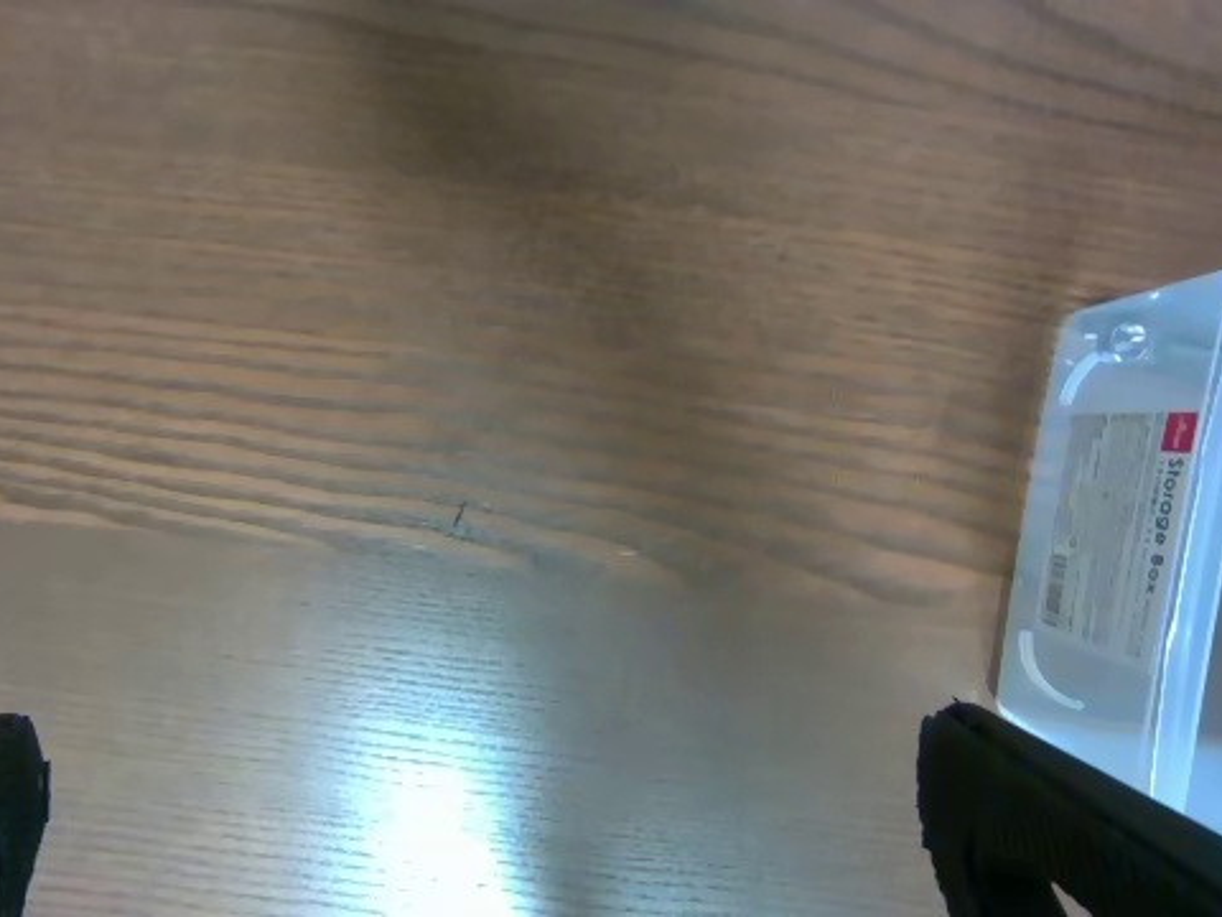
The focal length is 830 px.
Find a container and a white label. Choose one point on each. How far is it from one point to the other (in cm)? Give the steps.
Container: pixel (1157, 678), depth: about 23.8 cm
White label: pixel (1129, 457), depth: about 26.7 cm
Offset in the image plane: about 6.6 cm
Depth offset = 26.7 - 23.8 = 2.9 cm
Total distance = sqrt(offset in the image plane^2 + depth offset^2) = sqrt(6.6^2 + 2.9^2) = 7.2 cm
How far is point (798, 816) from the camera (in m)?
0.328
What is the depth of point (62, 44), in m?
0.304
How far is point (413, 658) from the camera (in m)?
0.319
